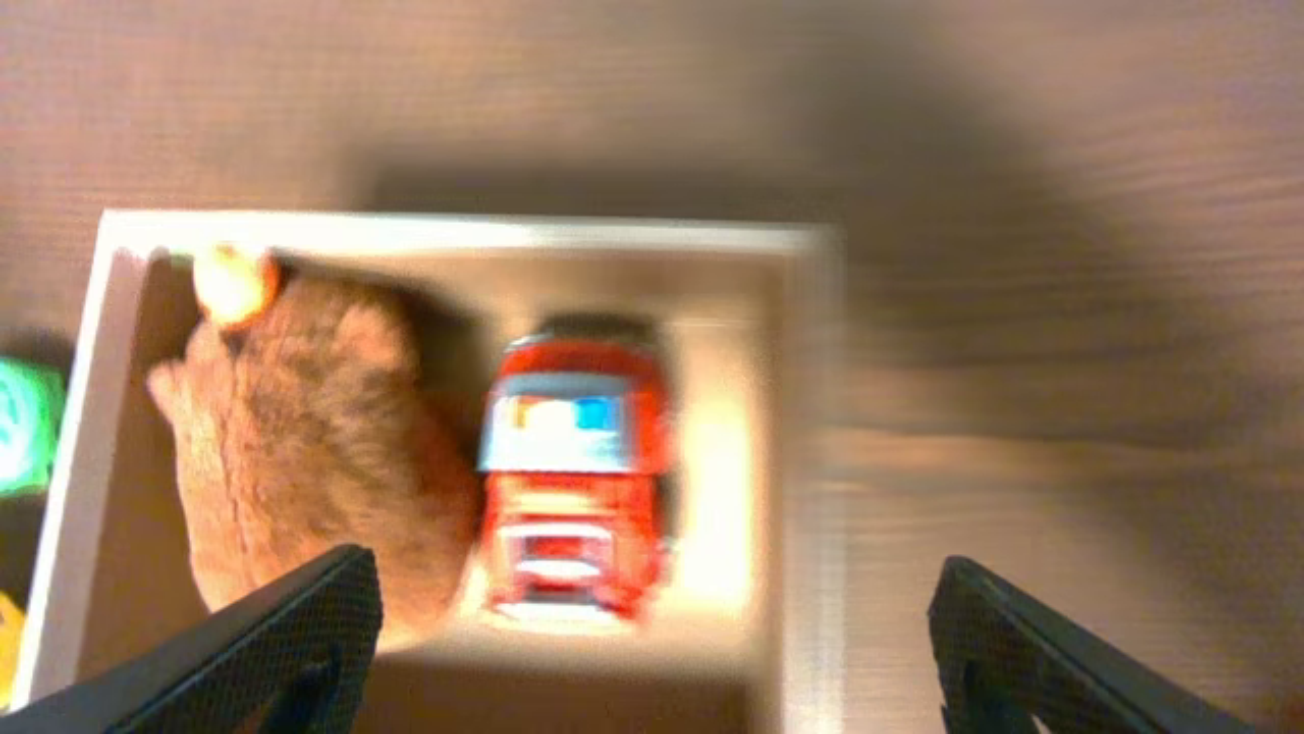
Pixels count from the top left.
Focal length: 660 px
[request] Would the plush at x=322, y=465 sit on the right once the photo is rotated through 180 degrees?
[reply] yes
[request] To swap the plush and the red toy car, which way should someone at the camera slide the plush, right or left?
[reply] right
